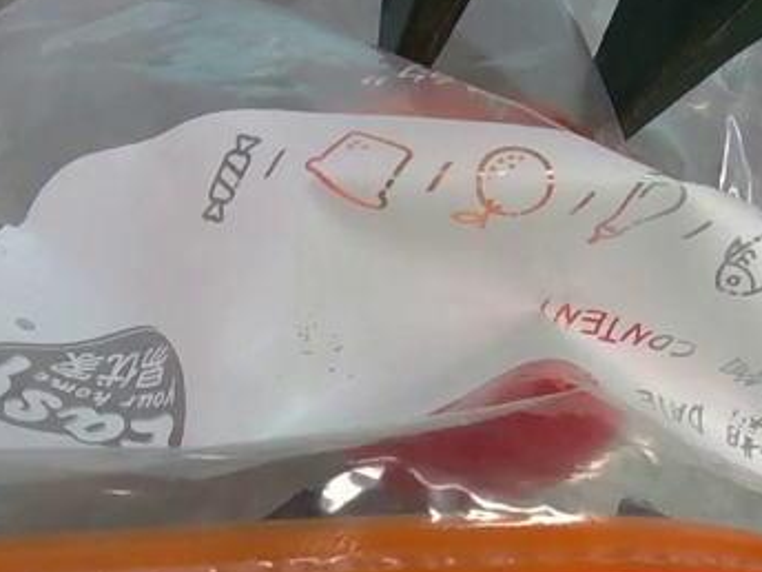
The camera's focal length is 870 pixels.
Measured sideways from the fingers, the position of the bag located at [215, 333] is 3 centimeters to the left.
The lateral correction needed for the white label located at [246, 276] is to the left.
